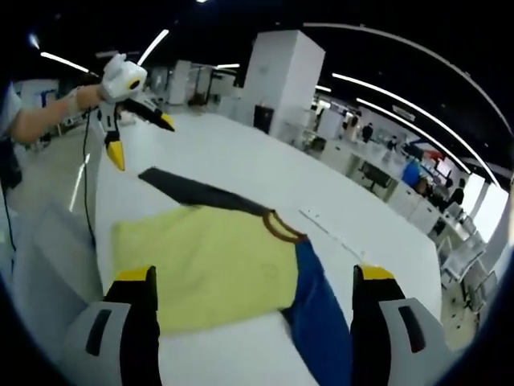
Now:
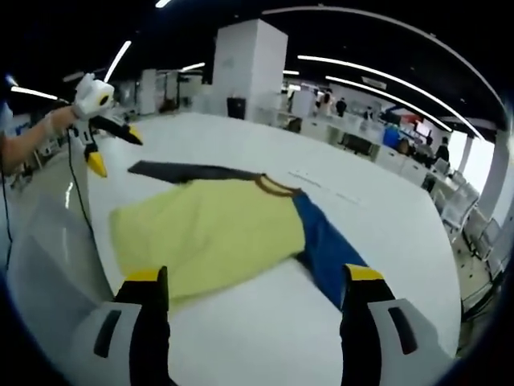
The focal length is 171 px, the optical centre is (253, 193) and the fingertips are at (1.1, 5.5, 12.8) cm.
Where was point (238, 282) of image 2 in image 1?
[221, 326]
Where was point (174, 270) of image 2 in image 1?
[164, 302]
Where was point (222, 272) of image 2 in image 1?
[208, 313]
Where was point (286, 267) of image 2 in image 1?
[270, 320]
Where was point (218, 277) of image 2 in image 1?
[204, 317]
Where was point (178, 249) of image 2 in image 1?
[172, 281]
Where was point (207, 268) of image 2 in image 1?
[195, 307]
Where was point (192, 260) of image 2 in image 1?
[183, 296]
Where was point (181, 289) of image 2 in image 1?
[168, 322]
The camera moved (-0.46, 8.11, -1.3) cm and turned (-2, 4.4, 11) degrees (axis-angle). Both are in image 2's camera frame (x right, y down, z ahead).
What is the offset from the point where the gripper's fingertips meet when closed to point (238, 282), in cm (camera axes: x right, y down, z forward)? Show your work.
Same point in image 1: (221, 326)
Lens distortion: too large to triangulate
Estimated depth ≈ 22.6 cm
Right of the camera ≈ -2.3 cm
Down from the camera ≈ 13.2 cm
Offset = (right, down, depth) - fingertips = (-2.3, 13.2, 22.6) - (1.1, 5.5, 12.8) = (-3.4, 7.7, 9.8) cm
If I closed now, would that point be between the fingertips? no
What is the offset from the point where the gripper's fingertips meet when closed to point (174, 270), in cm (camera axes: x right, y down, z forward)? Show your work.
Same point in image 1: (164, 302)
Lens distortion: too large to triangulate
Estimated depth ≈ 21.2 cm
Right of the camera ≈ -11.6 cm
Down from the camera ≈ 11.3 cm
Offset = (right, down, depth) - fingertips = (-11.6, 11.3, 21.2) - (1.1, 5.5, 12.8) = (-12.7, 5.8, 8.4) cm
If I closed now, would that point be between the fingertips? no
